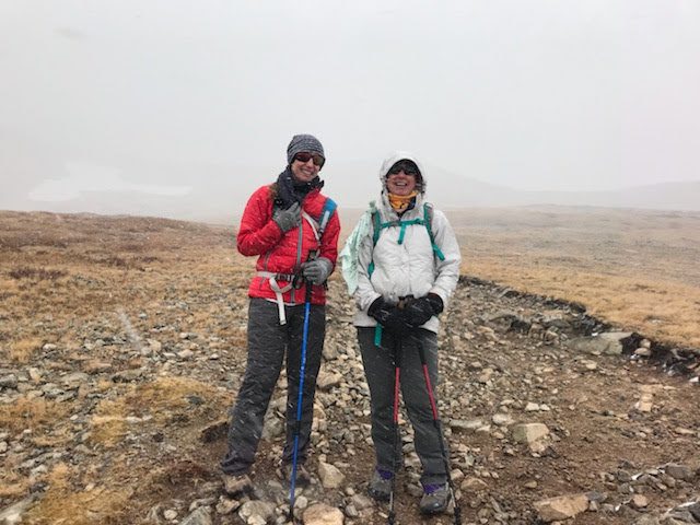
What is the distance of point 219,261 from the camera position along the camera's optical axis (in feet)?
76.1

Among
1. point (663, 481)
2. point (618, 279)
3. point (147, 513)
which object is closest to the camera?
point (147, 513)

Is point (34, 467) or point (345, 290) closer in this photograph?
point (34, 467)

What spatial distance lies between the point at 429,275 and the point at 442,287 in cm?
20

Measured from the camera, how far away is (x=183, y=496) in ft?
15.8

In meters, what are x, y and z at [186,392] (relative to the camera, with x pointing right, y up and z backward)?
(-2.60, -2.06, -7.23)

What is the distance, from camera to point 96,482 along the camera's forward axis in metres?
5.02

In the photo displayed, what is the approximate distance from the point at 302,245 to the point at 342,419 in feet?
10.7

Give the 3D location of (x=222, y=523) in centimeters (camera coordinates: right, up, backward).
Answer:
(-125, -256, -446)

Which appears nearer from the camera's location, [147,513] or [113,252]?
[147,513]

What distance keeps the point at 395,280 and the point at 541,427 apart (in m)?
3.99

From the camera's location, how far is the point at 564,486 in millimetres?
5668

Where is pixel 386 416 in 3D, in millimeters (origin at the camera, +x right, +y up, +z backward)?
(419, -1759, -5203)

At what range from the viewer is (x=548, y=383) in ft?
29.8

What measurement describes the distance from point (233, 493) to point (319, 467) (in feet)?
3.75

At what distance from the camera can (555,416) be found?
302 inches

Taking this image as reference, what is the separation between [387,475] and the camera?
520 centimetres

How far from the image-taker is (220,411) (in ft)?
22.3

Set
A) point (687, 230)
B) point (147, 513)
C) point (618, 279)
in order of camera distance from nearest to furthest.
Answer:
point (147, 513) → point (618, 279) → point (687, 230)

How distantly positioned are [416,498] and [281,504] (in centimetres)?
151

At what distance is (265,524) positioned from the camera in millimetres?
4500

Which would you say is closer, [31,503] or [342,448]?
[31,503]

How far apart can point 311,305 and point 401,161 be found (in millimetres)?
1900
